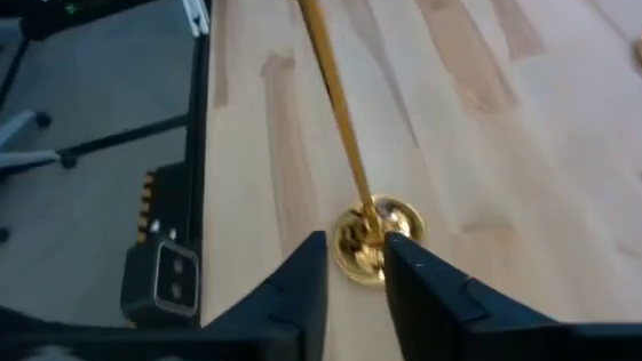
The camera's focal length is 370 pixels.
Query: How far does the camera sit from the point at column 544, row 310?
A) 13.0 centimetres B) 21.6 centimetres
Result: B
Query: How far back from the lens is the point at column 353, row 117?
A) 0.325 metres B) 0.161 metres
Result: A
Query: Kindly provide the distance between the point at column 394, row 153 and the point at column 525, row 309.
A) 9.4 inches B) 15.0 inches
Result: A
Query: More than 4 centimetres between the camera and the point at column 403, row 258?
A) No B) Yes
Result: B
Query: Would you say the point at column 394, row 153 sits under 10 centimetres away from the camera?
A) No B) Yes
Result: A
